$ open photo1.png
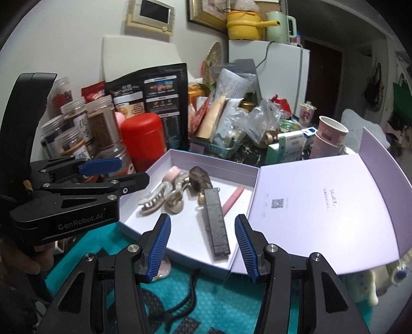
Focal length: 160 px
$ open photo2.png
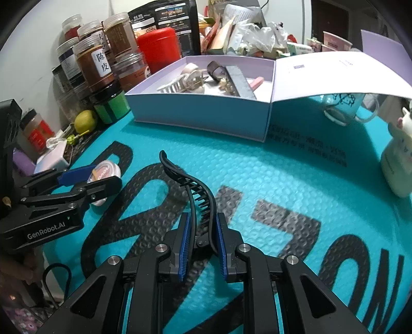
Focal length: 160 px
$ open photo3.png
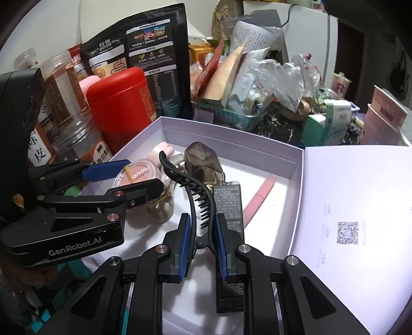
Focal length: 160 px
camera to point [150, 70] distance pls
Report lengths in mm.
Approximately 236 mm.

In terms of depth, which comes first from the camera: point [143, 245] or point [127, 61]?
I'd say point [143, 245].

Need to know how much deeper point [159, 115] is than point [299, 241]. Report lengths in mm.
My estimate is 198 mm.

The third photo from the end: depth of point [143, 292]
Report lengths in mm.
It's about 183 mm away.

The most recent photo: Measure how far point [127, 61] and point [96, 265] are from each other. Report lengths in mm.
Estimated: 337 mm.

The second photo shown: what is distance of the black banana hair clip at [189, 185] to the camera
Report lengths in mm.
Looks like 129 mm.

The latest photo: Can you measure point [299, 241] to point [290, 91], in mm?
I get 247 mm.

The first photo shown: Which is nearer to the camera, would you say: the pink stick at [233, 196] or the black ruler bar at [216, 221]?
The black ruler bar, I think.

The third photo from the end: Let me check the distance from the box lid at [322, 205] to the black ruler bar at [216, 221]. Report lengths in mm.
Best guess: 164 mm.

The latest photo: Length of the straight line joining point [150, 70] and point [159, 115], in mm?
roughly 94 mm

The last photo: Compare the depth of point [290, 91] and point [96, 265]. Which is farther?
Point [290, 91], by depth.

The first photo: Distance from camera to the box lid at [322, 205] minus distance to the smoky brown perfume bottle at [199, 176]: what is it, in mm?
Looks like -154 mm.

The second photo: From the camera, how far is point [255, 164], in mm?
Depth: 168 mm.

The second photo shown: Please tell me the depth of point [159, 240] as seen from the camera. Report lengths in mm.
Somewhere near 132 mm.

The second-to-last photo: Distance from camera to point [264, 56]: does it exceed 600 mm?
No.

